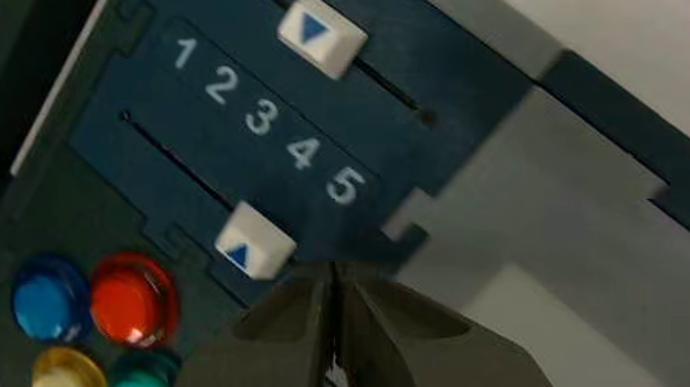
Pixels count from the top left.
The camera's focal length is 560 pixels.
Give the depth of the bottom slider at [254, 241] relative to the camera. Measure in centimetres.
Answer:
Around 14.8 cm
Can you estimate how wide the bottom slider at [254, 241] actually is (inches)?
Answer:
Around 0.8 in
